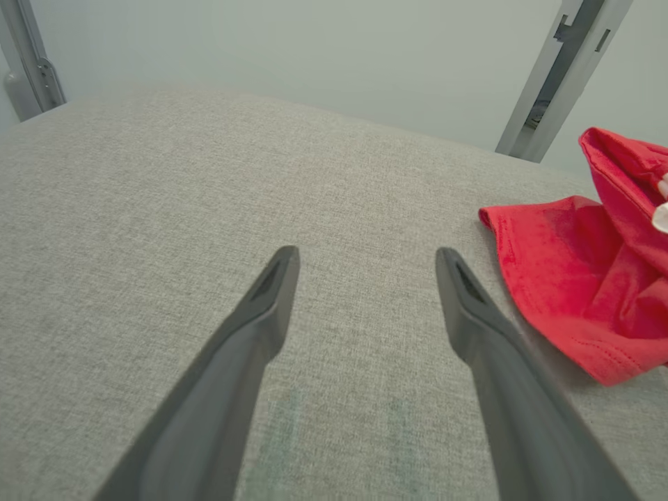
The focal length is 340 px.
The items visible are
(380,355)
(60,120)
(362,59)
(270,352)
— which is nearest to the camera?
(270,352)

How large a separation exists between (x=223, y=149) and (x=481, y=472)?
0.275 meters

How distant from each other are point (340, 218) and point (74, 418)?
17.0cm

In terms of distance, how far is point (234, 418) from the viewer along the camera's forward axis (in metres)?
0.067

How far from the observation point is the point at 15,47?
60.7 centimetres

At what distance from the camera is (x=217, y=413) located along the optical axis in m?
0.064

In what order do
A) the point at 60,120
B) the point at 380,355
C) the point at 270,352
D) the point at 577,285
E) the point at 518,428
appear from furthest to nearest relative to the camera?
the point at 60,120, the point at 577,285, the point at 380,355, the point at 270,352, the point at 518,428

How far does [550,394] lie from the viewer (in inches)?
2.36

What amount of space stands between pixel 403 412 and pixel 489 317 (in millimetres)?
95

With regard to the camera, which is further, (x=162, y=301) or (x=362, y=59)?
(x=362, y=59)

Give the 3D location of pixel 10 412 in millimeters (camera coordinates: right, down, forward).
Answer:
(-128, 64, 137)

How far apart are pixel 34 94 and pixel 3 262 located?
0.758m

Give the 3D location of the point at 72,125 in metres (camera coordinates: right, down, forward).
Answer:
(-0.228, -0.109, 0.298)

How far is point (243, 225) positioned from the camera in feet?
0.722

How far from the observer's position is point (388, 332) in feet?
0.581

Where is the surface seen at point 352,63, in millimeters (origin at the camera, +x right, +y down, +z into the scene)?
(34, -339, 598)

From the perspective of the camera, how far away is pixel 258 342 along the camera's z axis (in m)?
0.077

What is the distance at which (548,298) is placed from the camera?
193mm

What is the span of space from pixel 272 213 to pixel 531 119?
605mm

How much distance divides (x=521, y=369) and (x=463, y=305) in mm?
19

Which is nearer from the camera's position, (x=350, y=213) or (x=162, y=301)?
(x=162, y=301)

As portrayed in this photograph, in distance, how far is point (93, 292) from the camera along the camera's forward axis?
0.176 m

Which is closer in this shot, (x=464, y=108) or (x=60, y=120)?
(x=60, y=120)
